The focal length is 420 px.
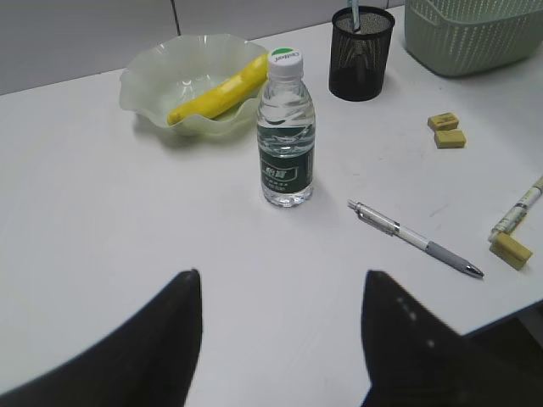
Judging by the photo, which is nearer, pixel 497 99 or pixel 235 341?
pixel 235 341

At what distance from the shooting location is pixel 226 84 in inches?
21.67

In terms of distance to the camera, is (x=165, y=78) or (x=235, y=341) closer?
(x=235, y=341)

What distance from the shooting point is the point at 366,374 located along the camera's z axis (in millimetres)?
337

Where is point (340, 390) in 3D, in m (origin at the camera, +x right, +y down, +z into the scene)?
(0.054, 0.159, 0.329)

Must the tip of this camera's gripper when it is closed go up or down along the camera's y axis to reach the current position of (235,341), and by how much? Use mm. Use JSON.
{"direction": "down", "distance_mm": 100}

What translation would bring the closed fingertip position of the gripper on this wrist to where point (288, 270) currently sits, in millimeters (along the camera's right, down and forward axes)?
(14, 48, 283)

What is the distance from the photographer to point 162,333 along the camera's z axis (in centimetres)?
8.5

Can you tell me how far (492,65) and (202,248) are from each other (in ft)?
1.575

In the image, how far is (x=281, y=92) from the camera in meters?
0.364

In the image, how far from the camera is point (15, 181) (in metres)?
0.503

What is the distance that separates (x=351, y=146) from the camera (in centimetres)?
52.1

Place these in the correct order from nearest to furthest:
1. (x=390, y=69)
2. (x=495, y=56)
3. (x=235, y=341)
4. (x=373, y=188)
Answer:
1. (x=235, y=341)
2. (x=373, y=188)
3. (x=495, y=56)
4. (x=390, y=69)

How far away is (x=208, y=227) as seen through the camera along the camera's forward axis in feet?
1.455

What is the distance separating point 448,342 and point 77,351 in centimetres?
35.9

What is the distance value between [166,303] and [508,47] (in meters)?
0.623

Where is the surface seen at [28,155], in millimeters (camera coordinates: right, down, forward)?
(-309, -41, 534)

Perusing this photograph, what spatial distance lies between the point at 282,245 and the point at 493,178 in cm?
25.4

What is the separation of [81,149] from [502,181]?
0.507m

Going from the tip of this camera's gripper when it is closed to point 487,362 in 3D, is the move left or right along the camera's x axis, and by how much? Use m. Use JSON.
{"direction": "right", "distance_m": 0.036}

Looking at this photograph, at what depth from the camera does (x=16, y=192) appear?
1.606ft

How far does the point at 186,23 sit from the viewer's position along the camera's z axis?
2.168ft

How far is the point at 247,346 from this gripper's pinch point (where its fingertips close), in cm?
25.7

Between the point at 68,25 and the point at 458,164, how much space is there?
0.558 meters

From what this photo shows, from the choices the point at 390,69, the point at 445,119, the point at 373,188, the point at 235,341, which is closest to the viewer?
the point at 235,341

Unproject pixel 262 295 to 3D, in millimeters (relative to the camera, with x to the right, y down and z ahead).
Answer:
(-8, 100, 387)

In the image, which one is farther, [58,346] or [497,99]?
[497,99]
